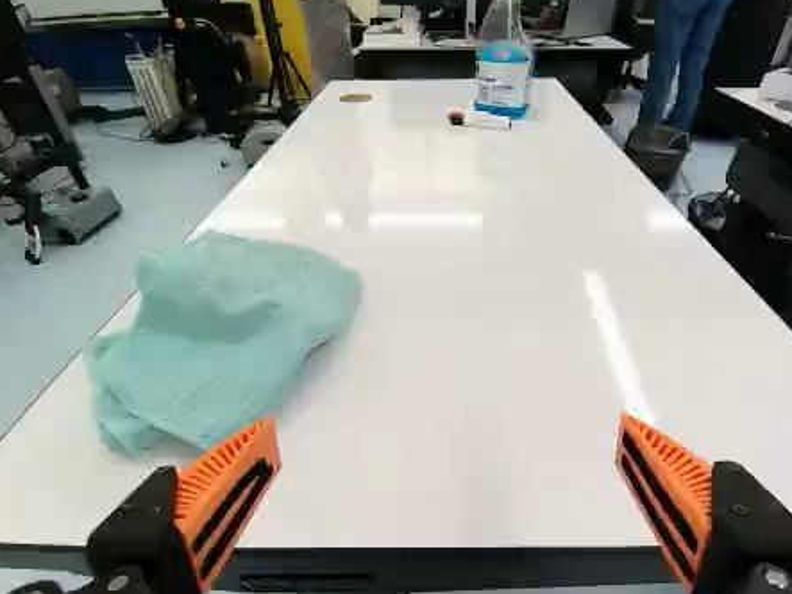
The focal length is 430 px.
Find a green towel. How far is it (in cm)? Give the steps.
Location: (236, 310)
Edge pixels: (142, 306), (290, 393)
Apparent size = √((290 - 142)² + (393 - 306)²) = 172 px
Real size ≈ 12.4 cm
Distance = focal length · real size / apparent size = 430 · 12.4 / 172 = 31.0 cm
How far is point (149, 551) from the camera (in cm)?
10.7
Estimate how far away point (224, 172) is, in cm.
252.5
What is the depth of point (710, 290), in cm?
40.3
